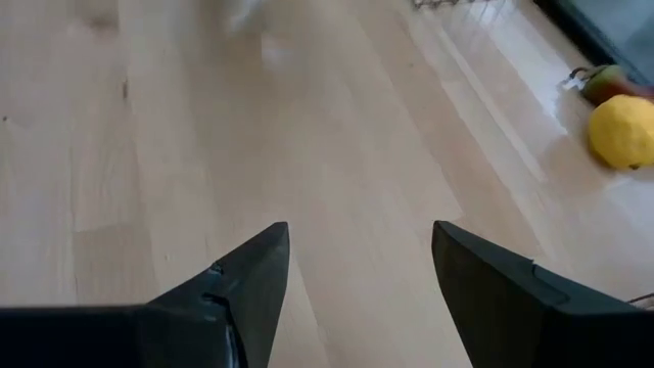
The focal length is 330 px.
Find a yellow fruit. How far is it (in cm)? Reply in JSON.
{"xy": [620, 124], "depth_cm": 28.1}
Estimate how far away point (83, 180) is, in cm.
24.2
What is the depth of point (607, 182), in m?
0.295
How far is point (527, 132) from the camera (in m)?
0.313
